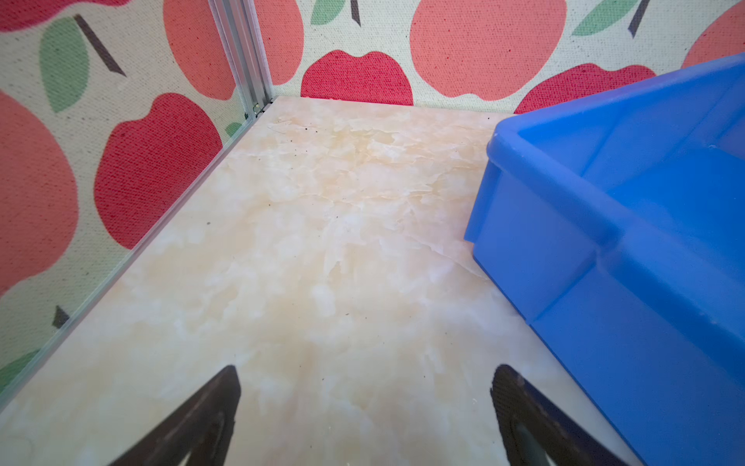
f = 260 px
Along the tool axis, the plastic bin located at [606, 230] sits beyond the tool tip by 1 inch.
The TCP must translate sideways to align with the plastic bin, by 4 inches to the right.
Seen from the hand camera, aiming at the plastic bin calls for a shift up.
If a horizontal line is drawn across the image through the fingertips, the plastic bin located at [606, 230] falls above it.
